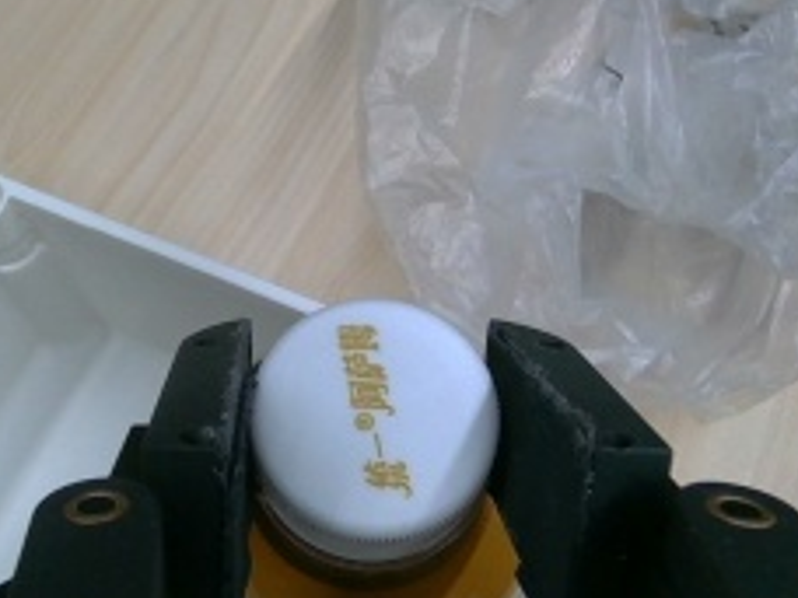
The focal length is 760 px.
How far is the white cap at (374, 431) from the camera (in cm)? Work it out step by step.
Real size ≈ 2.9 cm
Endpoints: (253, 431), (495, 431)
Size in the image = 495 − 253 = 242 px
Distance from the camera = focal length × real size / size in the image = 760 × 2.9 / 242 = 9.1 cm
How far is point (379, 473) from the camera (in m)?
0.088
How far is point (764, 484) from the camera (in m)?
0.258
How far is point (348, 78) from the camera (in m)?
0.333
